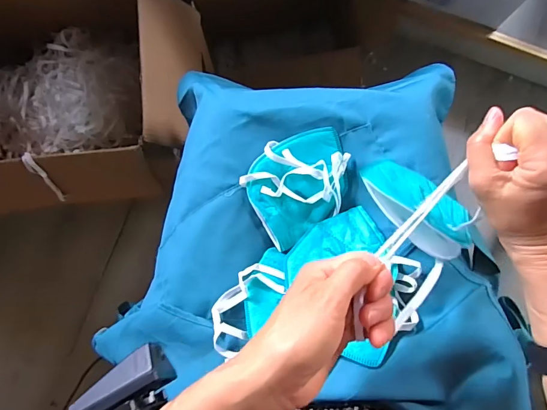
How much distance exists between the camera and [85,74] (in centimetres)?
68.5

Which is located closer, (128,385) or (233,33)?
(128,385)

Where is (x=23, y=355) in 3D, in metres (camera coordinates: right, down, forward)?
(-0.602, 0.363, 0.942)

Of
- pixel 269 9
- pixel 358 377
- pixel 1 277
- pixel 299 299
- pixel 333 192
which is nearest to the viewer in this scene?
pixel 299 299

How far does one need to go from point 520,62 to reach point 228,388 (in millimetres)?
907

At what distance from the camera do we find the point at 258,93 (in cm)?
46.3

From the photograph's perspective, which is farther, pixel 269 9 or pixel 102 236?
pixel 102 236

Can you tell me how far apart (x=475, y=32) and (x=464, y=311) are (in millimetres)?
661

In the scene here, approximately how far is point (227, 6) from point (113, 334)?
2.317 feet

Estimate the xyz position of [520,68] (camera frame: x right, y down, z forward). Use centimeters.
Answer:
(53.6, -29.6, 85.1)

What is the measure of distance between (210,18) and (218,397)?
0.817m

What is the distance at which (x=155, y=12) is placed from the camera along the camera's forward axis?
0.623 metres

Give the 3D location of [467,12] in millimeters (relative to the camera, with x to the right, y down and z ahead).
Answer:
(376, -372, 759)

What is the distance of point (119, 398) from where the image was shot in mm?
263

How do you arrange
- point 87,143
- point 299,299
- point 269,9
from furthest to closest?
1. point 269,9
2. point 87,143
3. point 299,299

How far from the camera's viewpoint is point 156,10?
62.6cm

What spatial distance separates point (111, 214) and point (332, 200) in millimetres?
644

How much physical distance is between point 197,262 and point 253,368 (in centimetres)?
18.5

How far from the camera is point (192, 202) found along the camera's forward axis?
0.440 metres

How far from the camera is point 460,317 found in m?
0.383

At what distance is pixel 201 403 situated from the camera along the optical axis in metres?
0.251

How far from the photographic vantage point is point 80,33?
0.705m
